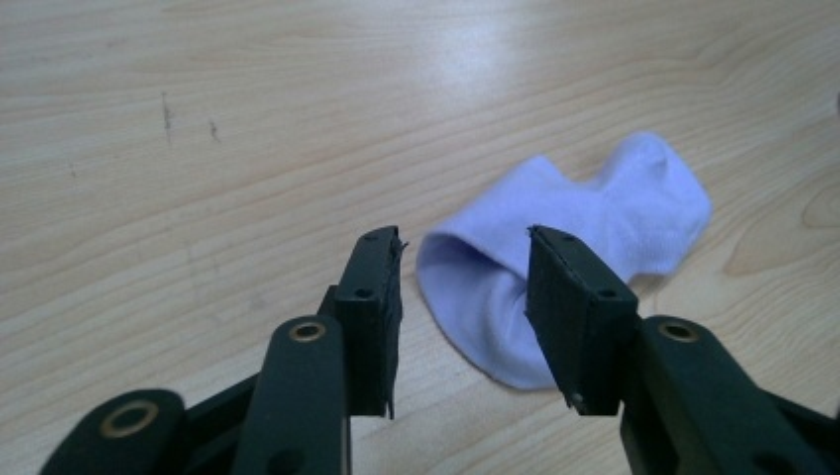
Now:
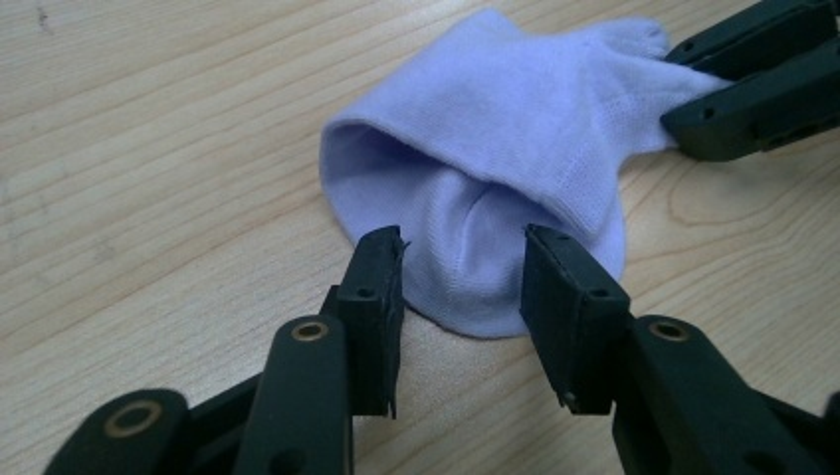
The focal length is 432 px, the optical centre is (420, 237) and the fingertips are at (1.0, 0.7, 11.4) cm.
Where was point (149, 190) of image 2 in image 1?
[288, 262]
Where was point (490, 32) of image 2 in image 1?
[540, 177]
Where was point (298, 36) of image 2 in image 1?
[391, 157]
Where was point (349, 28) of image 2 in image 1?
[427, 155]
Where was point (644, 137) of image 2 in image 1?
[648, 262]
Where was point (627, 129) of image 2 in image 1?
[635, 255]
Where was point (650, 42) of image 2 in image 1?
[651, 191]
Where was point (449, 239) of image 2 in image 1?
[501, 317]
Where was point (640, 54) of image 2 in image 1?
[642, 200]
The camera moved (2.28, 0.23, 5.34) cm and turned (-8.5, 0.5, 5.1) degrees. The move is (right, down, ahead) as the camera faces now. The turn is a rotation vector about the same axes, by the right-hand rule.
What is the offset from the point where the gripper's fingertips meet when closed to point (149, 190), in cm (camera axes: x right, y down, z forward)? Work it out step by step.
Match in image 1: (288, 262)
Lens distortion: small
Corrected for the turn = (288, 262) rotated by (8.5, -0.5, -5.1) degrees = (284, 210)
Parallax in x = 284 - 149 = 135 px
Pixels from centre = 284 - 420 = -136 px
Depth = (focal length × move right - pixels from centre × move ahead) / parallax = (432 × 2.28 - (-136) × 5.34) / 135 = (984.96 - (-726.24)) / 135 = 1711.2 / 135 = 12.7 cm
Right of the camera = (x - centre x) × depth / focal length = (149 - 420) × 12.7 / 432 = -8.0 cm
Down from the camera = (y - centre y) × depth / focal length = (190 - 237) × 12.7 / 432 = -1.4 cm
Offset = (right, down, depth) - fingertips = (-8.0, -1.4, 12.7) - (1.0, 0.7, 11.4) = (-9.0, -2.1, 1.3) cm
Between the fingers? no
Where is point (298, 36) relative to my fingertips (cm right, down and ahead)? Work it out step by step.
Match in image 1: (391, 157)
Lens distortion: small
Corrected for the turn = (391, 157) rotated by (8.5, -0.5, -5.1) degrees = (376, 92)
Parallax in x = 376 - 298 = 78 px
Pixels from centre = 376 - 420 = -44 px
Depth = (focal length × move right - pixels from centre × move ahead) / parallax = (432 × 2.28 - (-44) × 5.34) / 78 = (984.96 - (-234.96)) / 78 = 1219.92 / 78 = 15.6 cm
Right of the camera = (x - centre x) × depth / focal length = (298 - 420) × 15.6 / 432 = -4.4 cm
Down from the camera = (y - centre y) × depth / focal length = (36 - 237) × 15.6 / 432 = -7.3 cm
Offset = (right, down, depth) - fingertips = (-4.4, -7.3, 15.6) - (1.0, 0.7, 11.4) = (-5.4, -8.0, 4.2) cm
Between the fingers? no
